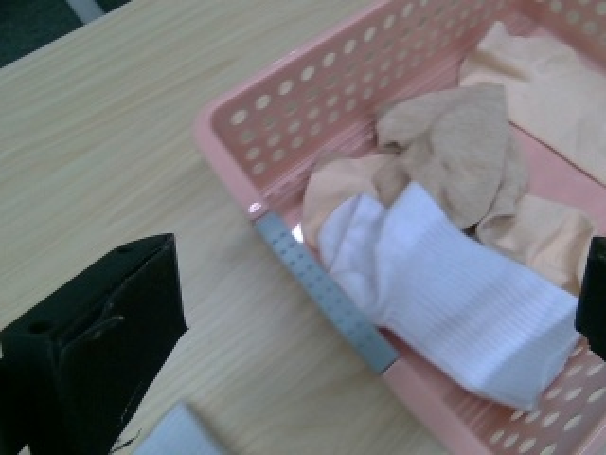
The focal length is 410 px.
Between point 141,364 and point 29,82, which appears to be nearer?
point 141,364

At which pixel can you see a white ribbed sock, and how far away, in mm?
[451,292], 202 mm

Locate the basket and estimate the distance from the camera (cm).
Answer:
(413, 57), 27.8 cm

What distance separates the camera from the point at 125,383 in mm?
74

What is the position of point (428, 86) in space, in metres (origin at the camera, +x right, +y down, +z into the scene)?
(0.094, -0.105, 0.298)

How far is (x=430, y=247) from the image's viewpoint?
0.696 feet

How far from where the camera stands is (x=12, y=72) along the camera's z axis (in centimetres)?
34.4

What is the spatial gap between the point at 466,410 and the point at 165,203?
0.729 feet

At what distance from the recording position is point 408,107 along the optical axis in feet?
0.879

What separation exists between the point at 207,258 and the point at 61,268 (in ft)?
0.301

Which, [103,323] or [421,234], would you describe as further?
[421,234]

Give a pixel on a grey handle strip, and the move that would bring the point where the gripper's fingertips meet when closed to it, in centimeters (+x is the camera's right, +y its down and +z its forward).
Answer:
[326,292], offset (-1.1, 1.8, 5.0)

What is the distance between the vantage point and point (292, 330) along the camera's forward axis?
9.45 inches

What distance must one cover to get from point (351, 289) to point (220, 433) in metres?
0.106

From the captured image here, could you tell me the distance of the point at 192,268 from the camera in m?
0.262

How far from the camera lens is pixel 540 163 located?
26.4cm

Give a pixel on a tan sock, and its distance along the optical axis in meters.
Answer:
(455,143), 0.243 meters

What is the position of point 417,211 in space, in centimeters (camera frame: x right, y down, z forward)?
(6.3, -0.9, 21.9)

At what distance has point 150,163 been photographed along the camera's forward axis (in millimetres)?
296

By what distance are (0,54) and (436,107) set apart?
4.821ft

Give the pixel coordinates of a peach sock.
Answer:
[591, 133]

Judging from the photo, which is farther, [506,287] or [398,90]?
[398,90]
